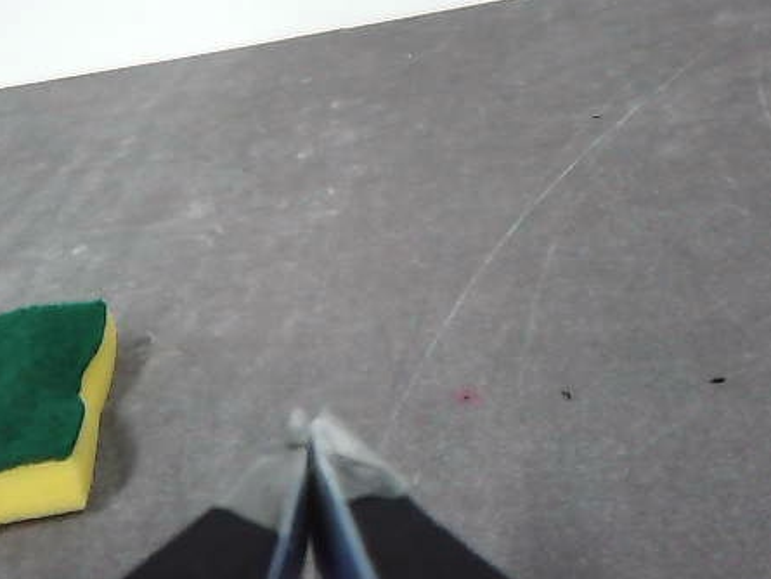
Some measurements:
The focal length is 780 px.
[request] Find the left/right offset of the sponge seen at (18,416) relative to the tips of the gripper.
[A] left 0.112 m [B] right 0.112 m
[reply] A
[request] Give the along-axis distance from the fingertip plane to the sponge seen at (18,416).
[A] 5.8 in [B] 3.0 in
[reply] A
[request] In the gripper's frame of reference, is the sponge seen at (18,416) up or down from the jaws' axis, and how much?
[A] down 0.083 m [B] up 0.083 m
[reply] A
